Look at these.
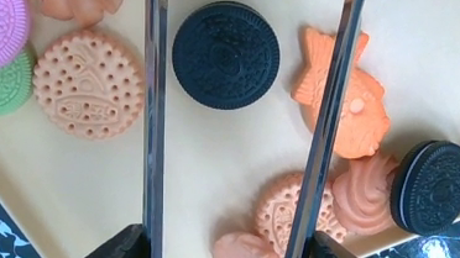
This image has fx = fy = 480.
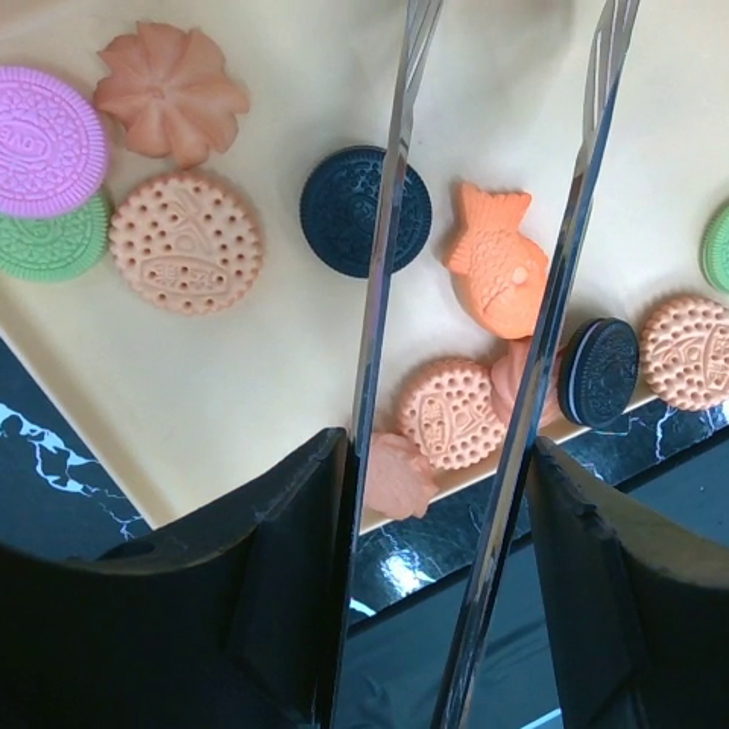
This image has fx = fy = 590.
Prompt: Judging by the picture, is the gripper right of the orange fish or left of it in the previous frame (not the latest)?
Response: left

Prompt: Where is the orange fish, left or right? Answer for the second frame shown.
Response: right

